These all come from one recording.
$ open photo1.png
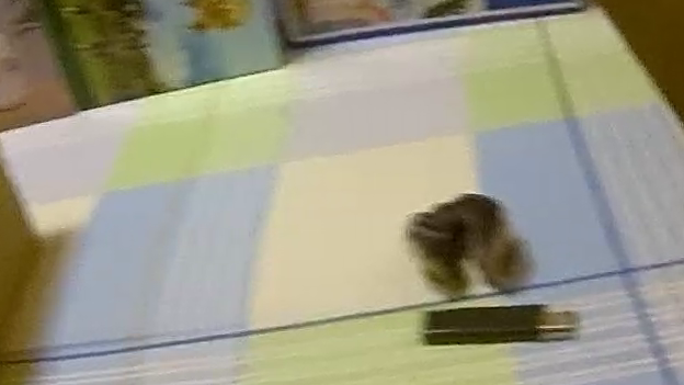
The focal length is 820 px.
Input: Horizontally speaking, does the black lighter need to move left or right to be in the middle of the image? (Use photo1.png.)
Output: left
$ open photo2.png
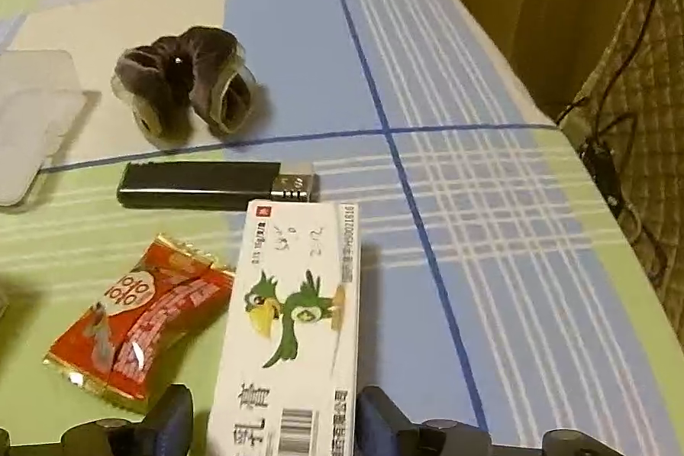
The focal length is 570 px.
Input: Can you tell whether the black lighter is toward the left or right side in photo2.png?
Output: left
